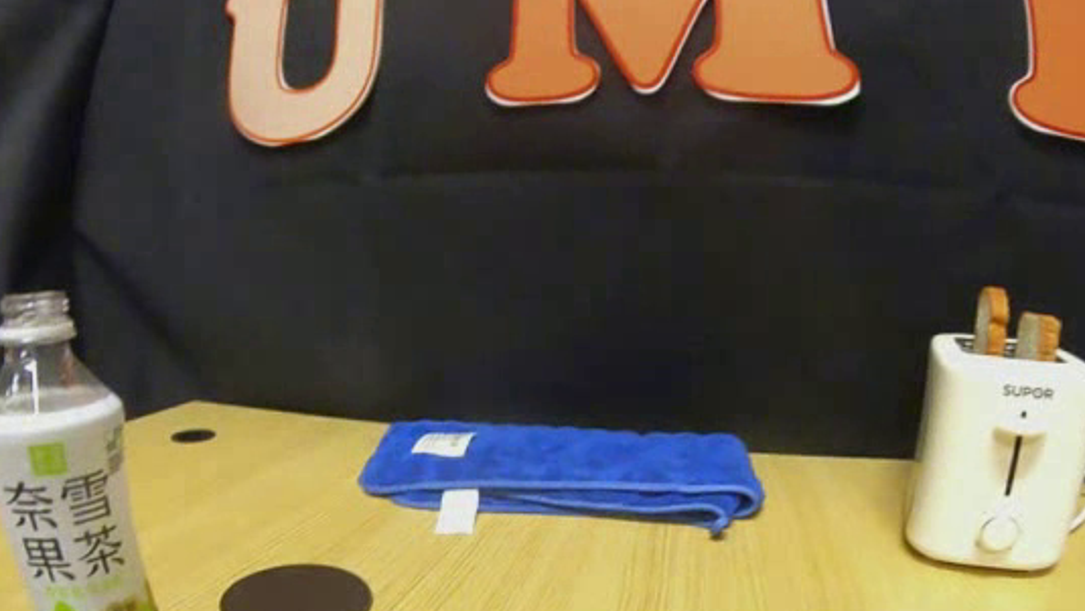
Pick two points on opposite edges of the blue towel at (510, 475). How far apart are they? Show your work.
Physical span ≈ 37.2 cm
Edge pixels: (364, 468), (759, 488)
Span in pixels = √((759 − 364)² + (488 − 468)²) = 396 px
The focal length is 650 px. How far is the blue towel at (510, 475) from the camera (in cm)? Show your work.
Depth = focal length × physical span / span in pixels = 650 × 37.2 / 396 = 61.1 cm
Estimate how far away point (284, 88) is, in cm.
75.7
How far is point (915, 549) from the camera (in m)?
0.430
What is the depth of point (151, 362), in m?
0.906
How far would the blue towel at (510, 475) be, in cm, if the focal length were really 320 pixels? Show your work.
Depth = focal length × physical span / span in pixels = 320 × 37.2 / 396 = 30.1 cm
